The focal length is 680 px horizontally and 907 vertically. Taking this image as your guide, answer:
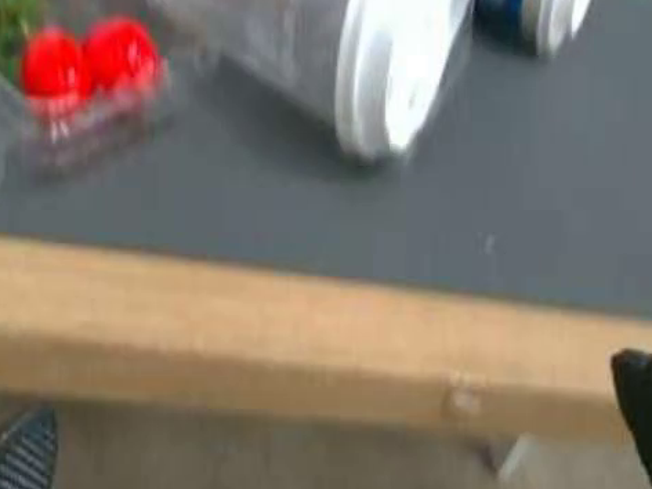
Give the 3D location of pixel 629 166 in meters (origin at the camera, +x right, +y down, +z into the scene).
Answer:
(0.160, -0.029, 0.370)

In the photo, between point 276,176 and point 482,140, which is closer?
point 276,176

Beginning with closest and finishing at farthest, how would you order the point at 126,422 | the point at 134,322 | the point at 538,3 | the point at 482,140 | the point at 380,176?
the point at 134,322 < the point at 380,176 < the point at 482,140 < the point at 538,3 < the point at 126,422

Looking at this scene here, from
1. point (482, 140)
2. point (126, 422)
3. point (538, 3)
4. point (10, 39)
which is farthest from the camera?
point (126, 422)

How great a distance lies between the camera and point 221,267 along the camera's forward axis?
0.232 metres

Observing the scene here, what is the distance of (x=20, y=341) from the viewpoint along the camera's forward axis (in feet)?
0.630

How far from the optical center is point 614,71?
0.460 meters

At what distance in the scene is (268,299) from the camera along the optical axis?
0.228 m

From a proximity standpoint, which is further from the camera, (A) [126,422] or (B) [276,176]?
(A) [126,422]

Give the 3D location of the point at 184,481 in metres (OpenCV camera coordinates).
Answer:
(-0.218, 0.278, 1.010)

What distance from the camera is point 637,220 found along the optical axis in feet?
1.092

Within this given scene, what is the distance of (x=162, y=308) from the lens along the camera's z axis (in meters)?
0.213

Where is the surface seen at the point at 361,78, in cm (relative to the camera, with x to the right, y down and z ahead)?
(1.4, -4.7, 26.5)

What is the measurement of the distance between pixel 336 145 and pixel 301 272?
0.077 metres

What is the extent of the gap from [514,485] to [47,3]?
1104mm

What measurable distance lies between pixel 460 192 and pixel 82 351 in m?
0.177

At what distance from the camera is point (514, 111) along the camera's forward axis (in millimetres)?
378

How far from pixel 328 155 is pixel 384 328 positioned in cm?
8.4

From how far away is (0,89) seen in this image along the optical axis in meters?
0.216

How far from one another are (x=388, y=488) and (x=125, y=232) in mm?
961

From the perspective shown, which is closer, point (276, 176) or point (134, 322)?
point (134, 322)

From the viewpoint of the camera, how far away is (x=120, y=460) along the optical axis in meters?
1.003

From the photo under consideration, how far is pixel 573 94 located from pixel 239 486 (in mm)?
769
